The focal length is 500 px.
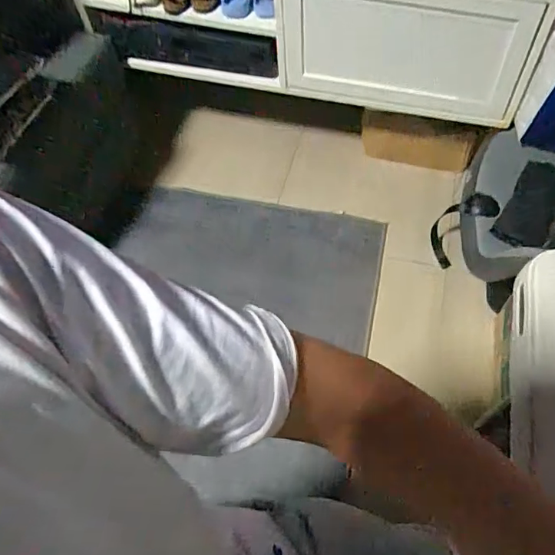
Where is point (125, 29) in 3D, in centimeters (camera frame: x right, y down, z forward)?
(-36.4, -61.2, 123.3)

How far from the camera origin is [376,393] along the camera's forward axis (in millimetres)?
358

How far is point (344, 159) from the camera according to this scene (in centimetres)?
158.8

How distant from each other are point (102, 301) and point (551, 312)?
1.286 ft

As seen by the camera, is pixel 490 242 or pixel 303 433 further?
pixel 490 242

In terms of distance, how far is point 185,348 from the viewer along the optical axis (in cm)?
28.8

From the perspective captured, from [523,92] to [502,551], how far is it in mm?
996

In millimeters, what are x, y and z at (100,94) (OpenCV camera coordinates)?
(-480, -514, 1427)

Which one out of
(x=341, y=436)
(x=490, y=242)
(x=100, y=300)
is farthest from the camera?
(x=490, y=242)

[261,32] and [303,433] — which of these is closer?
[303,433]

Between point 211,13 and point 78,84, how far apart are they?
1.514ft

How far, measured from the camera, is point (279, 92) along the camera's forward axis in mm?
1262

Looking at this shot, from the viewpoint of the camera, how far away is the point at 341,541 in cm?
58.0

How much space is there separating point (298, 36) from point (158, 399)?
104.9cm

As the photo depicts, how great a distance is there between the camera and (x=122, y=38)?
126.7 cm

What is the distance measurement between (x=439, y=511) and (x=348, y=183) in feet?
4.475

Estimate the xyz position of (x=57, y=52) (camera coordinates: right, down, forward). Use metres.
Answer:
(-0.555, -0.584, 1.325)

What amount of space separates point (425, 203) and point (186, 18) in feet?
2.804

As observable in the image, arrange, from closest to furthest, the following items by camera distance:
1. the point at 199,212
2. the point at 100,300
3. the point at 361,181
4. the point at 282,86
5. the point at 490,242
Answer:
the point at 100,300 < the point at 490,242 < the point at 282,86 < the point at 199,212 < the point at 361,181

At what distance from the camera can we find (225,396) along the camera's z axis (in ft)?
0.986

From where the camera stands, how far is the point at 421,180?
1484mm

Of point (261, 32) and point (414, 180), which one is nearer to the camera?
point (261, 32)

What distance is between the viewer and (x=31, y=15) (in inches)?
50.23
